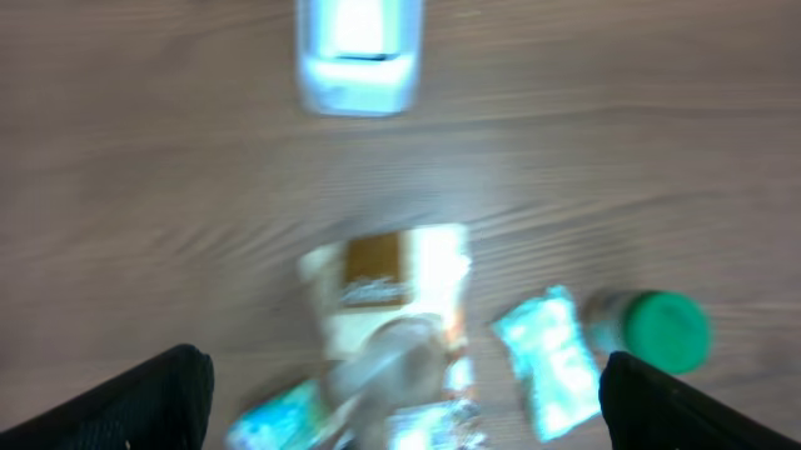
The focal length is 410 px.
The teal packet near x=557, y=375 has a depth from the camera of 38 cm.
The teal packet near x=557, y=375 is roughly 7 cm across.
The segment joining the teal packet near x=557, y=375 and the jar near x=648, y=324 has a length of 9 cm.
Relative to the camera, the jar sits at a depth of 33 cm.
